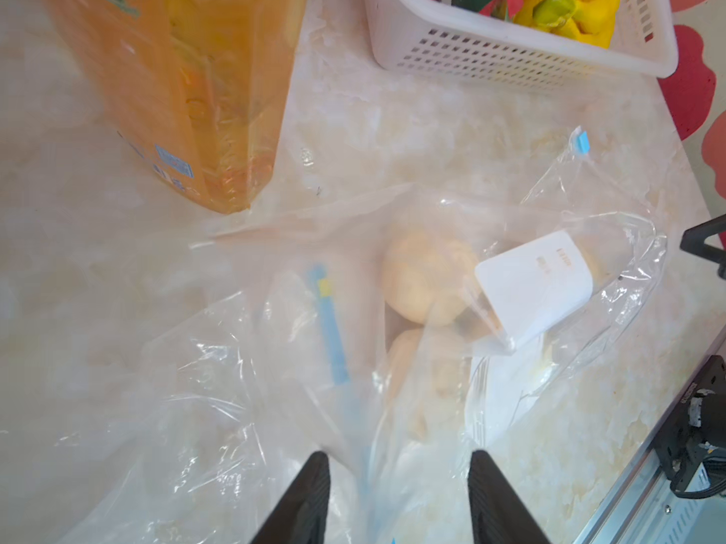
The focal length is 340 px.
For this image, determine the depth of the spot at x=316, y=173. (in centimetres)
28.8 centimetres
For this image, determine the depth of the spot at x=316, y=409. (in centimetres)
25.9 centimetres
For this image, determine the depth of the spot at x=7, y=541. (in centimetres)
20.3 centimetres
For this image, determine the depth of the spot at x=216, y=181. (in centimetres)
20.4 centimetres
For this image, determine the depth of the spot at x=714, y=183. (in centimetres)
52.2 centimetres
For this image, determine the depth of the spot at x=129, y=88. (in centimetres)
14.4 centimetres
